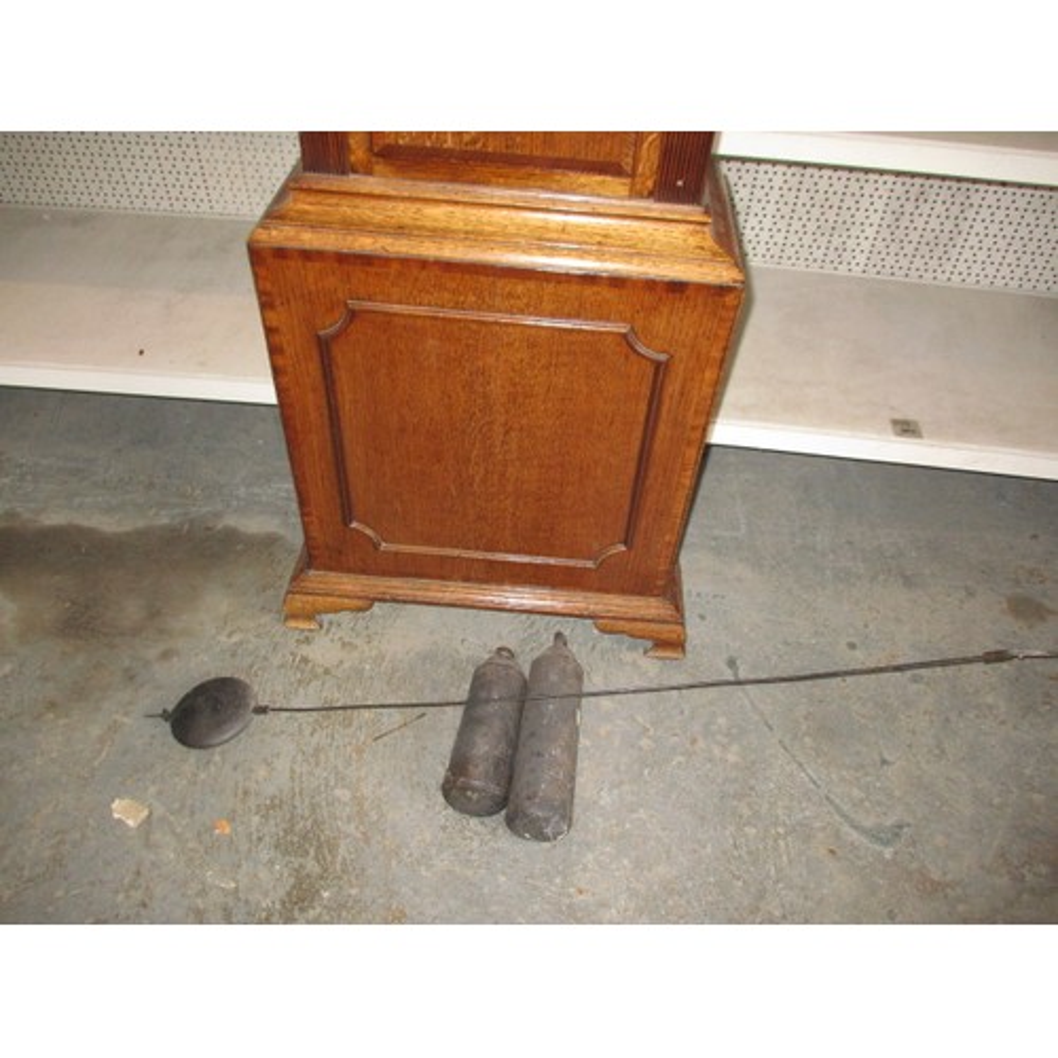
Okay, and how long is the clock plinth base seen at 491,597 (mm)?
I'd say 504mm.
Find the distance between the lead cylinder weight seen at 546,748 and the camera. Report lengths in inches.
It's roughly 50in from the lens.
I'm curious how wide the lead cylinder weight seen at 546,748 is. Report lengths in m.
Looks like 0.07m.
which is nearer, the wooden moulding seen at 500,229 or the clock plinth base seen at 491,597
The nearer one is the wooden moulding.
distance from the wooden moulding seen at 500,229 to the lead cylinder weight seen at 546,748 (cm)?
That's roughly 58cm.
